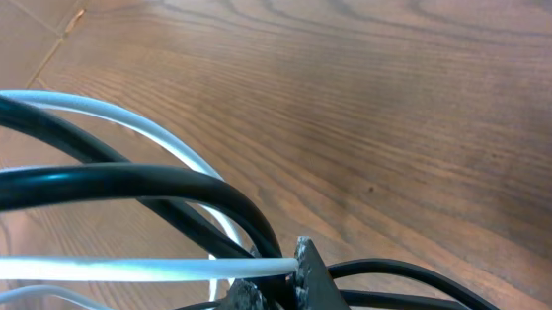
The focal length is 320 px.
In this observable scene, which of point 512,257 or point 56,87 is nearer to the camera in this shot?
point 512,257

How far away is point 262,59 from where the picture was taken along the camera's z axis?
1.273 ft

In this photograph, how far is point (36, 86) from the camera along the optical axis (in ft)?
2.40

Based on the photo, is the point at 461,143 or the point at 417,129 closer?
the point at 461,143

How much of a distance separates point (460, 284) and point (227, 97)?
0.30m

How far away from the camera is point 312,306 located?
62 mm

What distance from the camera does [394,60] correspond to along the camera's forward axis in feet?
0.97

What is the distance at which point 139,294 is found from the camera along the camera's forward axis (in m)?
0.33

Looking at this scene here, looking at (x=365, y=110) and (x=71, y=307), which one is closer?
(x=365, y=110)

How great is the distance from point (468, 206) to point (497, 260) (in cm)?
3.7

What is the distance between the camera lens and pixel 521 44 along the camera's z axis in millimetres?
248

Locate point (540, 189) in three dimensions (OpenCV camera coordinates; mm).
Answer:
(169, 22, 203)

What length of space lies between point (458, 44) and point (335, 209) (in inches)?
6.93

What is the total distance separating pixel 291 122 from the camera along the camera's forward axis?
0.32m

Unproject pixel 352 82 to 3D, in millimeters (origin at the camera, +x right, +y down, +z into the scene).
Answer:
(73, -70, 310)

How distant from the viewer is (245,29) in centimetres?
43.2

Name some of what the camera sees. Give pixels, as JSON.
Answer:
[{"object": "cables", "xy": [110, 181]}]

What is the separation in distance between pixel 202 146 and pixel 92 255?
194mm
